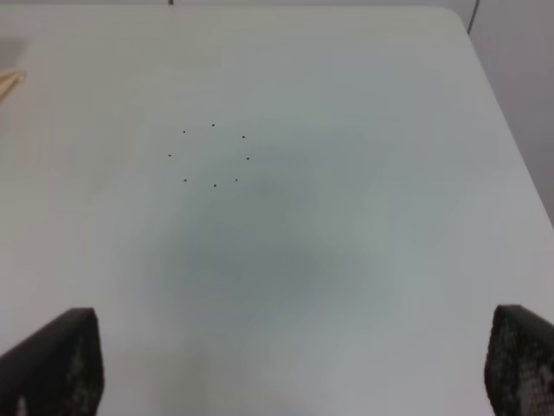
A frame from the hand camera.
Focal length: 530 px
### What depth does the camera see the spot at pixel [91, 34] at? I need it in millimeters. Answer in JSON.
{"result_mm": 644}

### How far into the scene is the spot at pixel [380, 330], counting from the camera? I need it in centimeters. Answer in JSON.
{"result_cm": 40.1}

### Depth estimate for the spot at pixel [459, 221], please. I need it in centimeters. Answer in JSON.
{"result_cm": 47.2}

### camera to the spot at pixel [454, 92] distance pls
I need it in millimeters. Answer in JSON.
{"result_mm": 593}

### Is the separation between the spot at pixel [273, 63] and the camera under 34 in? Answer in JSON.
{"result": true}

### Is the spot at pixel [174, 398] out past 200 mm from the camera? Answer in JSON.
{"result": true}

